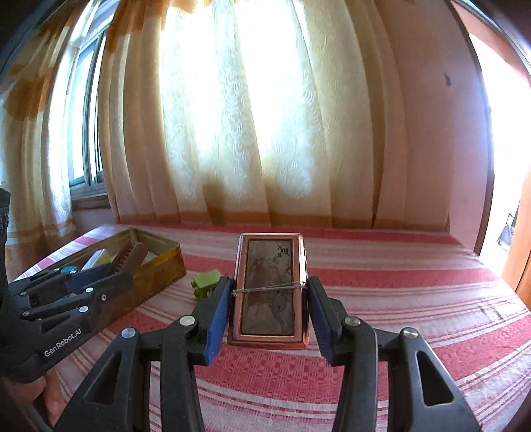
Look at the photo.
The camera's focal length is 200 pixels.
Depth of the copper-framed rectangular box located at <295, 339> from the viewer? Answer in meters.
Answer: 0.091 m
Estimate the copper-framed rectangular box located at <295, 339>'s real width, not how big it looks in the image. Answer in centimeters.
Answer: 3.8 cm
